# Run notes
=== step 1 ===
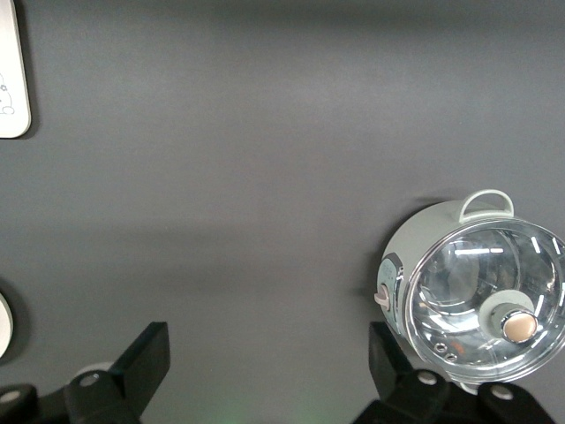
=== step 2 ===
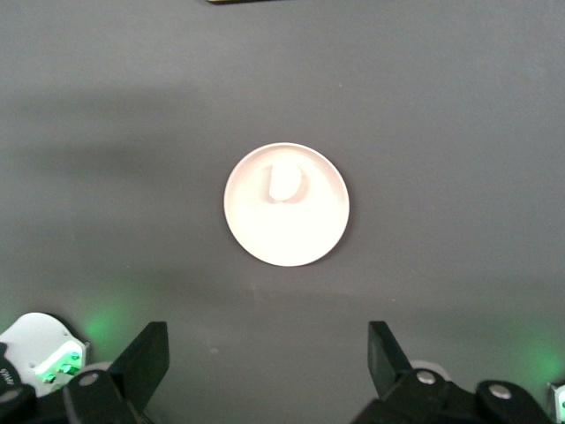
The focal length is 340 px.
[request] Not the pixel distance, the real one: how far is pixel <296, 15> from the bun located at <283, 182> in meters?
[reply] Approx. 0.245 m.
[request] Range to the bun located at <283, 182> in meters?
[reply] Approx. 0.506 m.
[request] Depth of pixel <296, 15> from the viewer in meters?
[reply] Approx. 0.497 m.
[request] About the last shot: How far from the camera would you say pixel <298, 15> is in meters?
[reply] Approx. 0.497 m.
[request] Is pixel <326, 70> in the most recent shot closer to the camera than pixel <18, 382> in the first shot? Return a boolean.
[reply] True
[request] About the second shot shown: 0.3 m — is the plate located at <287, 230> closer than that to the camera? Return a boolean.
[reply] False
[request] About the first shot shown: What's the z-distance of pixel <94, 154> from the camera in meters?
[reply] Approx. 0.543 m.
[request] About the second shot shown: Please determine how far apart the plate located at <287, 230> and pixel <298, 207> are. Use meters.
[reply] Approx. 0.042 m.
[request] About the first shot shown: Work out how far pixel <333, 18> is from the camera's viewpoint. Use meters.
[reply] Approx. 0.502 m.
